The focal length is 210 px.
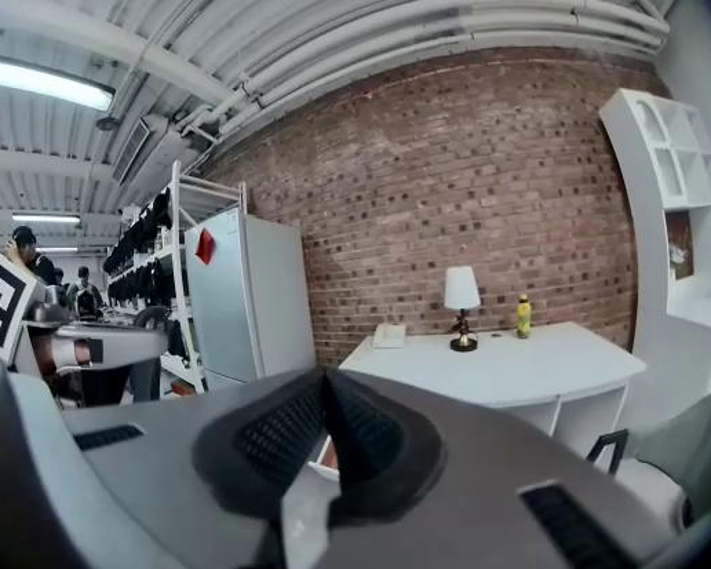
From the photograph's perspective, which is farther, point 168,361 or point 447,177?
point 168,361

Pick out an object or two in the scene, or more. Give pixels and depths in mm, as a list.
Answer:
- desk [437, 371]: 802 mm

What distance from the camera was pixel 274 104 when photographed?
3.832 ft

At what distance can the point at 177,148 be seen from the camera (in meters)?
1.36

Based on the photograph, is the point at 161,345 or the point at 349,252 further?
the point at 349,252

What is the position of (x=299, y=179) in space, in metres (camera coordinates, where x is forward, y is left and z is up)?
(1.372, 0.399, 0.768)

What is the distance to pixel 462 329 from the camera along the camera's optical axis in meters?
0.95

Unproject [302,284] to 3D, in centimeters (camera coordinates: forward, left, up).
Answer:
(131.9, 34.2, -0.3)

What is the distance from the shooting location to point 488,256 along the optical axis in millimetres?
1065

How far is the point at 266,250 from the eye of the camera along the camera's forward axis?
3.306 ft

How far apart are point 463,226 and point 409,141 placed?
61.6 centimetres

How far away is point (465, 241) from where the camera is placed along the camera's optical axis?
43.12 inches

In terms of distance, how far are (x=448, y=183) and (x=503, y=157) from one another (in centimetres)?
37.8

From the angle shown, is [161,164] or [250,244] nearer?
[250,244]

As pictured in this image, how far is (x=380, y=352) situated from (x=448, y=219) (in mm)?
808

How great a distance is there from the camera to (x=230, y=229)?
832 mm

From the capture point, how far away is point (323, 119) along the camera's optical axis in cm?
126.7

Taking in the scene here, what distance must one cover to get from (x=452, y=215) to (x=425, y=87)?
913 millimetres
